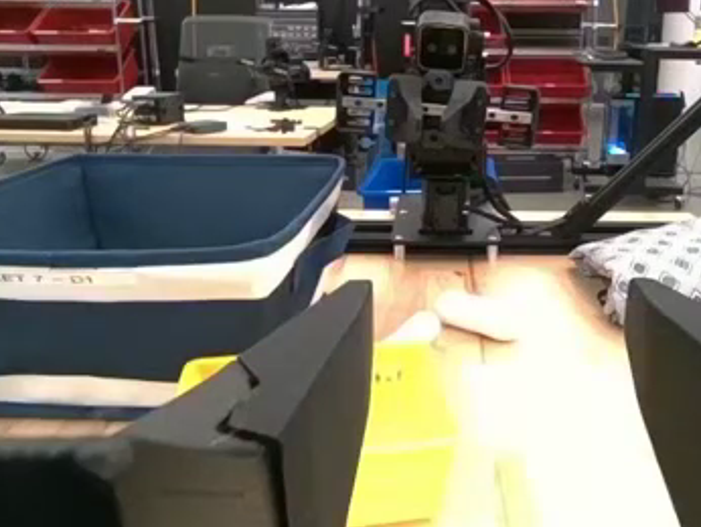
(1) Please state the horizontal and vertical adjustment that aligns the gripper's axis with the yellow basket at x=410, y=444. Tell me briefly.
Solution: Move 23 millimeters left and 175 millimeters down.
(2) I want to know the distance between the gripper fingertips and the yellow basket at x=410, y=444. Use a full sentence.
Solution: From the end effector fingertips to the yellow basket at x=410, y=444 it is 247 millimeters.
